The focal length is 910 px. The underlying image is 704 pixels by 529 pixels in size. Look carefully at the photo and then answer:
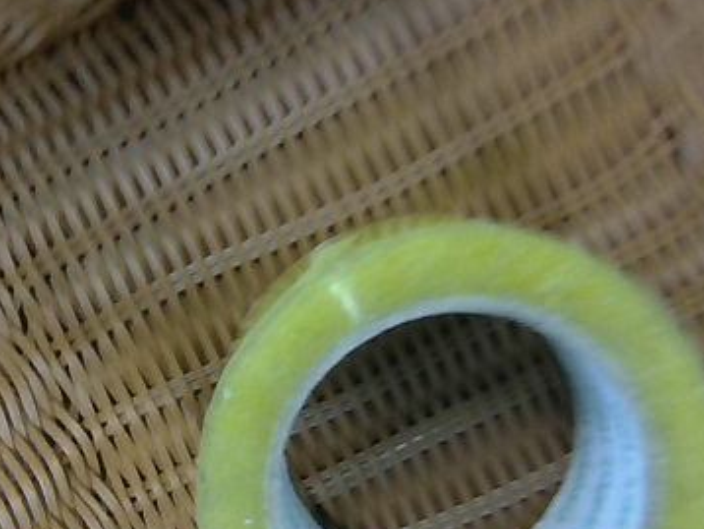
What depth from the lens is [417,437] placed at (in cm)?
26.2

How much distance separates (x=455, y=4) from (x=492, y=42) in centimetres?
1.4

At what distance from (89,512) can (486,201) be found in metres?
0.139

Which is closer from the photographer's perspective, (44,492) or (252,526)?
(252,526)

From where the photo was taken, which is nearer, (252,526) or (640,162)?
(252,526)

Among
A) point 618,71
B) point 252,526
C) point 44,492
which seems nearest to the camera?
point 252,526

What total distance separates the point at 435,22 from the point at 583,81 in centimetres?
4.3

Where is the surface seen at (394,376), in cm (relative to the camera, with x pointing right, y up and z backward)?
(1.2, -3.1, -26.0)

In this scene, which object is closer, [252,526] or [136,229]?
[252,526]

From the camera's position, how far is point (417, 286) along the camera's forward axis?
0.652 feet

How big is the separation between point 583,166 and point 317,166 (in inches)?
2.85

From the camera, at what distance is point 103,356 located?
0.252 meters

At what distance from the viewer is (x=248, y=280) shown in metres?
0.253

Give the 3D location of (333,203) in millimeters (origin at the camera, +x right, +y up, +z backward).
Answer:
(-5, 17, -252)

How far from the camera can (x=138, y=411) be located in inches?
10.02

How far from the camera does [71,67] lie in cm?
24.4

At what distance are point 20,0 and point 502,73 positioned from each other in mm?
128

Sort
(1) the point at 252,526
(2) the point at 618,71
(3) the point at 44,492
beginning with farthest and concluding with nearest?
1. (2) the point at 618,71
2. (3) the point at 44,492
3. (1) the point at 252,526

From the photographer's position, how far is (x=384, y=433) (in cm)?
26.2

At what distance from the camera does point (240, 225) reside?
9.89 inches

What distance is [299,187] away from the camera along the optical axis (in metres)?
0.251

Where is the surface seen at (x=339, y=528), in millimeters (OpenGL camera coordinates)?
(-4, -75, -263)

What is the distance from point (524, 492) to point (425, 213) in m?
0.084
